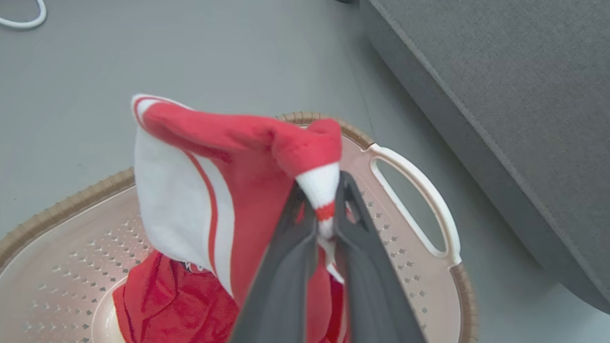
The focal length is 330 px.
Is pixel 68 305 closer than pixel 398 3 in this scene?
Yes

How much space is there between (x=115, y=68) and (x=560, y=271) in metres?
0.60

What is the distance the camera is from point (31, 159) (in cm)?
37.5

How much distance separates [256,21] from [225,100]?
0.539 feet

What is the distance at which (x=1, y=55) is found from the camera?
0.42 m

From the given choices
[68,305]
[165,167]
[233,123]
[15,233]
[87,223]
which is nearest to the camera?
[233,123]

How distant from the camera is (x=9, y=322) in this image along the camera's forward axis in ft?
0.67

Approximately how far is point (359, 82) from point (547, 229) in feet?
1.07

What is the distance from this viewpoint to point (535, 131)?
0.29 m

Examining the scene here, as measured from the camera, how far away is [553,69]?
0.845 ft

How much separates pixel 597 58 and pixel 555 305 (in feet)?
1.10

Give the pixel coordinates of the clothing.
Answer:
(221, 197)

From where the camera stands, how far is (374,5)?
0.41m

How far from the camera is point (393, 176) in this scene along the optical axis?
445 mm

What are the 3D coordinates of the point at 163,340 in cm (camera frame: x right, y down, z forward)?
(-12.0, 14.5, 29.1)

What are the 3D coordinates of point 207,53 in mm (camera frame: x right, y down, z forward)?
(-140, -172, 478)

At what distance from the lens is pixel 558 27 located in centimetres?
24.2

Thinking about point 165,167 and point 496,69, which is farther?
point 496,69

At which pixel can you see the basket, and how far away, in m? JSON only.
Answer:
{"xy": [40, 223], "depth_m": 0.206}
